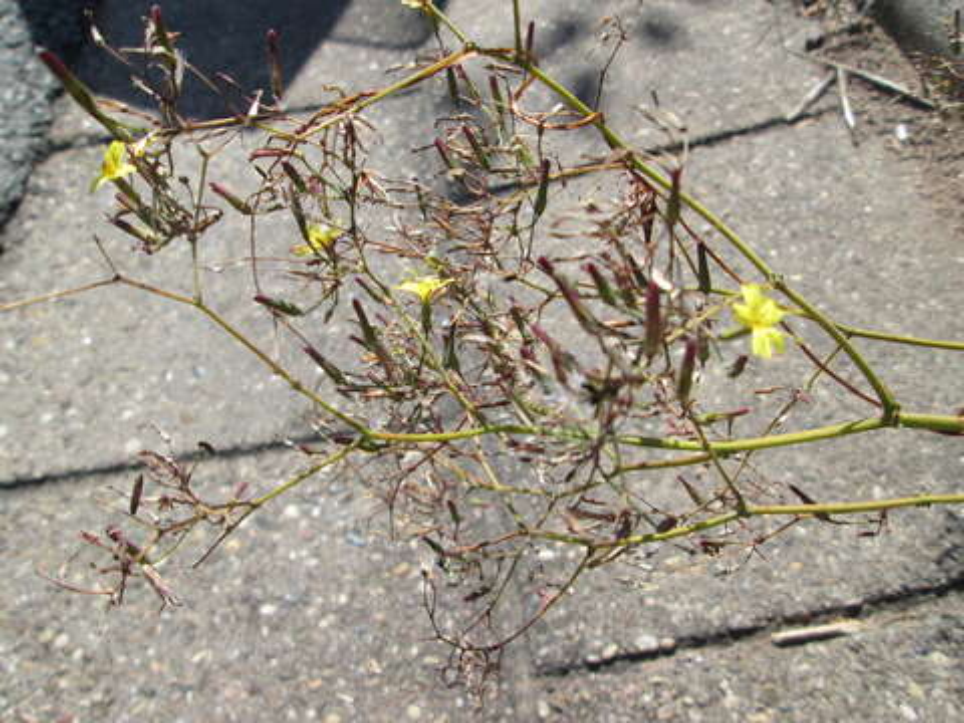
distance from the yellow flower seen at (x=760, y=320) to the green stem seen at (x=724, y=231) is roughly 2.4 centimetres
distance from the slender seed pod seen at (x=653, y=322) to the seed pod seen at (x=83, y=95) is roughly 10.7 centimetres
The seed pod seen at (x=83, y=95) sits 27.0 centimetres from the camera.
